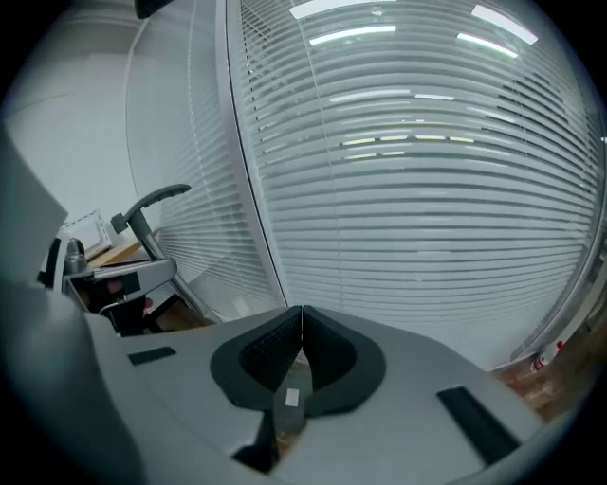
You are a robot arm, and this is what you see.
Estimate the true distance between the surface at (283, 285) and the surface at (292, 184). Use inches.
10.1
Does the gap between the lens and the surface at (307, 270) exceed 5.3 in?
yes
distance camera the surface at (319, 305)
Use inches.
14.4
What's the depth to the surface at (245, 308) in inches?
21.6
Estimate the true distance between the surface at (319, 305) and the surface at (326, 222). Use inches.
9.2
I'd like the distance from the camera to the surface at (312, 255). Use inches.
12.1
The surface at (283, 285) closer than the surface at (326, 222)?
no
